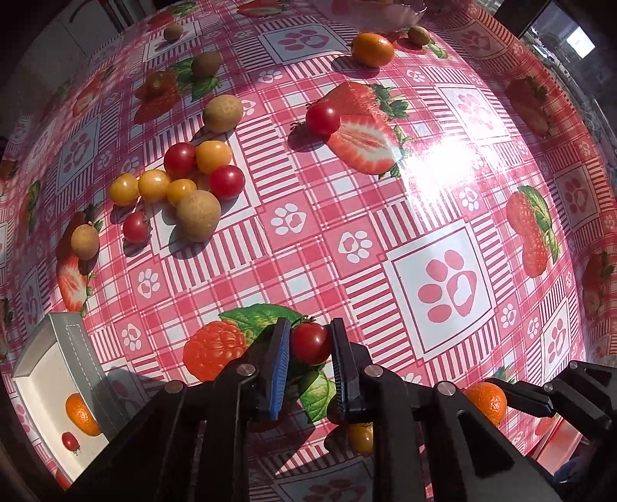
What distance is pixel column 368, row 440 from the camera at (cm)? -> About 10.6 cm
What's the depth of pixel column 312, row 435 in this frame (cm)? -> About 12.2 cm
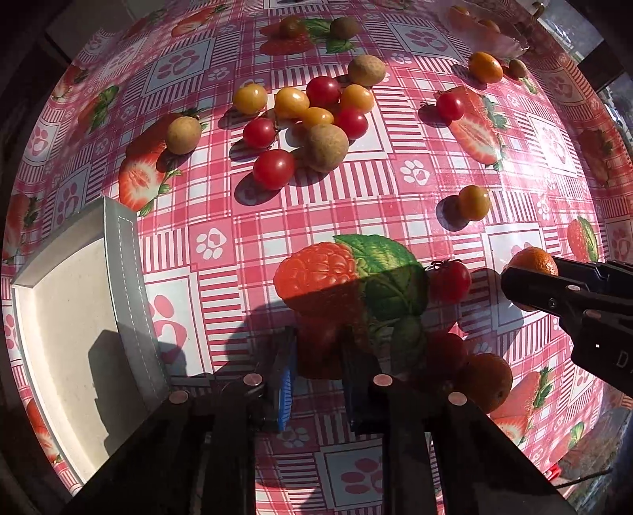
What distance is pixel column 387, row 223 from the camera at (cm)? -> About 13.4 cm
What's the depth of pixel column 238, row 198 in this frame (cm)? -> About 13.6 cm
